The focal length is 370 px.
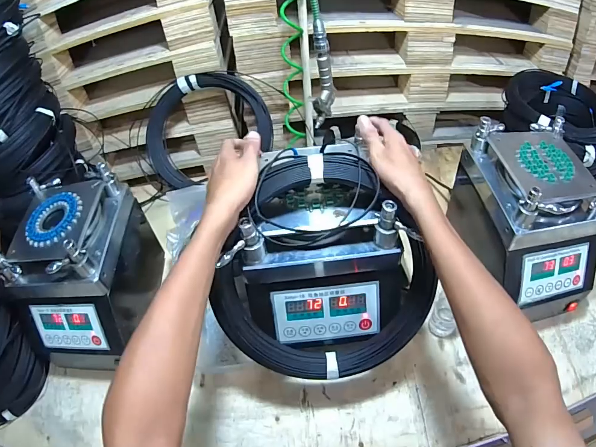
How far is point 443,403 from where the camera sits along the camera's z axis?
535 mm

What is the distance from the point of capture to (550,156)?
19.91 inches

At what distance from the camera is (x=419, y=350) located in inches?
24.00

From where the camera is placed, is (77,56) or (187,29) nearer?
(187,29)

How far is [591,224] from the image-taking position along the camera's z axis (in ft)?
1.55

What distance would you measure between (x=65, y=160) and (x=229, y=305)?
58.9 centimetres

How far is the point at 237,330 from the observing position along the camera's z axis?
1.562ft

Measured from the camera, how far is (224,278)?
47.0 centimetres

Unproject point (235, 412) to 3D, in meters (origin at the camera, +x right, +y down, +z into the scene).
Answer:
(-0.105, 0.318, 0.558)

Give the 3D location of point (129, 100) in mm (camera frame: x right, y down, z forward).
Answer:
(-460, -331, 891)

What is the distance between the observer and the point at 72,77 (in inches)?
32.37

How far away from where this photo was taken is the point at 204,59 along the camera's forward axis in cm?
82.6

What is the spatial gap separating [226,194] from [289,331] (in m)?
0.23

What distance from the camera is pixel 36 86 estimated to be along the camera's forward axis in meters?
0.66

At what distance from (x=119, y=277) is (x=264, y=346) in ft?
1.24

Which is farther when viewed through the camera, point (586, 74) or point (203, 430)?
point (586, 74)

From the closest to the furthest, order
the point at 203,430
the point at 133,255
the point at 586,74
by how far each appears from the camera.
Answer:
1. the point at 203,430
2. the point at 133,255
3. the point at 586,74

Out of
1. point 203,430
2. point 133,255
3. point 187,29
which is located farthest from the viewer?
point 187,29

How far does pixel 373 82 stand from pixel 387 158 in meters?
0.70

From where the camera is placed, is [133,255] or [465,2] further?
[465,2]

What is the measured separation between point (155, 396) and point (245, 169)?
0.28 m

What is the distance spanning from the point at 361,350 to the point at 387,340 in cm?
3.9

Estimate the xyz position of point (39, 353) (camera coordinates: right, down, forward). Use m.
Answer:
(-0.515, 0.258, 0.568)
